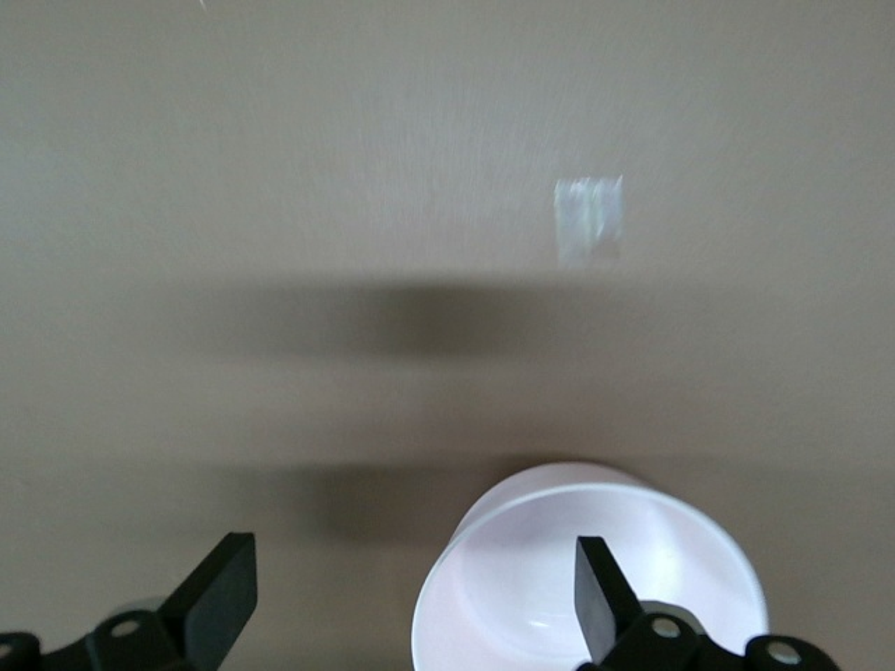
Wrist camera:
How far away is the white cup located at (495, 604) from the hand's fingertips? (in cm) 8.3
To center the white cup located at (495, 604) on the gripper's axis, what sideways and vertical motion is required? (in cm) right: 2.9; down: 5.3
